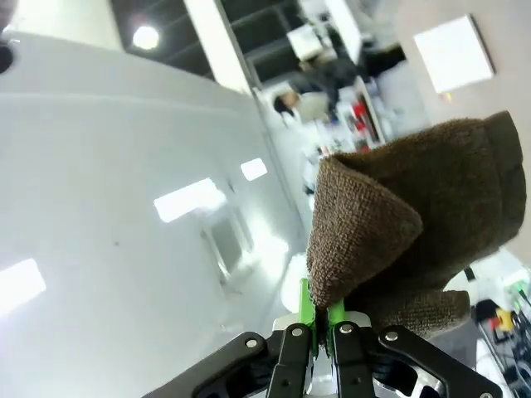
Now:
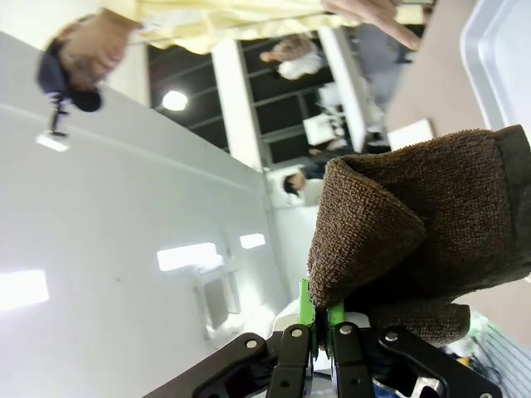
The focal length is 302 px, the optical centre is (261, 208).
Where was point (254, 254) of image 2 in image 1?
[258, 184]
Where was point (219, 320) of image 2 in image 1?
[232, 261]
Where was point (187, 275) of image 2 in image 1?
[193, 221]
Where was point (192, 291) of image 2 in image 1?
[199, 236]
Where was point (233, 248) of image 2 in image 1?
[235, 182]
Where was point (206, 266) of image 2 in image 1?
[210, 208]
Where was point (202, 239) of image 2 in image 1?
[200, 177]
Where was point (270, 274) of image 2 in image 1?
[277, 198]
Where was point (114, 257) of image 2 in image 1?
[107, 223]
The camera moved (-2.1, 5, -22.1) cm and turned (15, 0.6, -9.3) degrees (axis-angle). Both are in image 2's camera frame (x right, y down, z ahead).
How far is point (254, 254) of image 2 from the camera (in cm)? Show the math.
Match in image 1: (258, 184)
Lens distortion: small
Without the rotation = (258, 184) rotated by (-15, -0.6, 9.3) degrees = (252, 263)
Shift in y = 263 - 254 = 9 px, too small to triangulate
Depth by eye ≈ 481.6 cm
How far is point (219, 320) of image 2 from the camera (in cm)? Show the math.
Match in image 1: (232, 261)
Lens distortion: too large to triangulate
Depth by eye ≈ 313.7 cm
